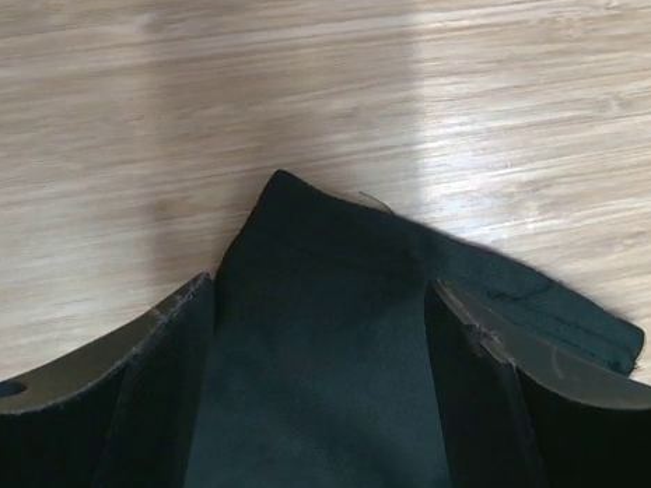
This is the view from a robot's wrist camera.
the spot at pixel <366, 81> observed depth (centimetres)	14
closest to lens, the spot at pixel <461, 484> or the spot at pixel <440, 161>	spot at pixel <461, 484>
depth to the spot at pixel <149, 372> (centimetres)	9
the spot at pixel <107, 299> depth (centimetres)	15
depth to the spot at pixel <557, 25> (centimetres)	14
the spot at pixel <104, 302> depth estimate (centimetres)	15
